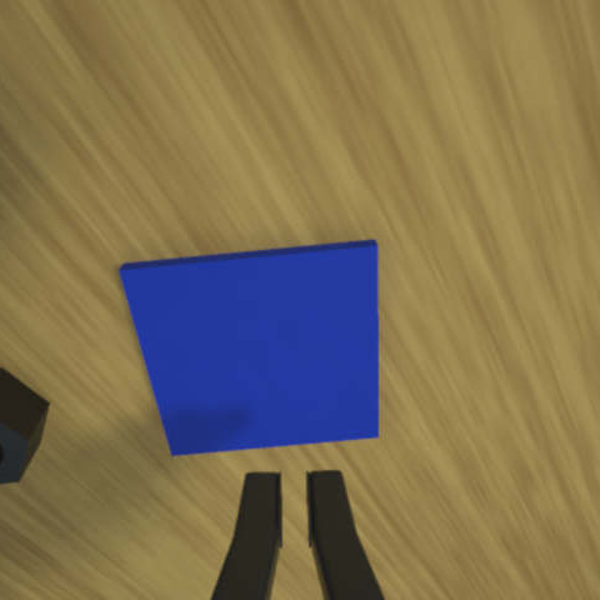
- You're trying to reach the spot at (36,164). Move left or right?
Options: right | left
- left
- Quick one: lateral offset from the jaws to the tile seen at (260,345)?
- left by 11 mm
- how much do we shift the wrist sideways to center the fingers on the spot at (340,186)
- right by 15 mm
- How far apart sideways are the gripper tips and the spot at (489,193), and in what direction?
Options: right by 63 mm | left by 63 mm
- right by 63 mm
